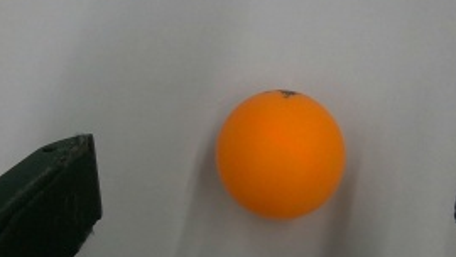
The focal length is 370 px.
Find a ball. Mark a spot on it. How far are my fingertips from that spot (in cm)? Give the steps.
Where the fingertips would meet: at (276, 147), depth ≈ 11.4 cm
Ball: at (279, 154), depth ≈ 10.5 cm
Ahead = object depth - fingertip depth = 10.5 - 11.4 = -0.9 cm
Right of the fingertips ≈ 0.0 cm
Down from the fingertips ≈ 0.1 cm
Distance = √(ahead² + right² + down²) = √((-0.9)² + 0.0² + 0.1²) = 0.9 cm
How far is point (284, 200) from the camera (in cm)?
10.8
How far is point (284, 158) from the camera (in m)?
0.10
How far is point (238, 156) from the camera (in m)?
0.11
